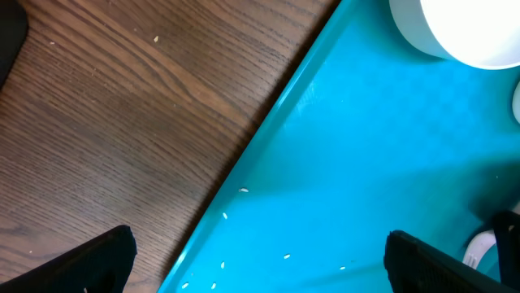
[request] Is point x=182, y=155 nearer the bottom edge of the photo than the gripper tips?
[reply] no
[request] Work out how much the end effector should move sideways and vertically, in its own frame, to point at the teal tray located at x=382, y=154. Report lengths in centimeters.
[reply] 9.9 cm right / 2.7 cm down
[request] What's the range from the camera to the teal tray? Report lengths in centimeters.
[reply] 21.4 cm
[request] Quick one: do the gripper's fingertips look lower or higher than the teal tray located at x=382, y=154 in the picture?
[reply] lower
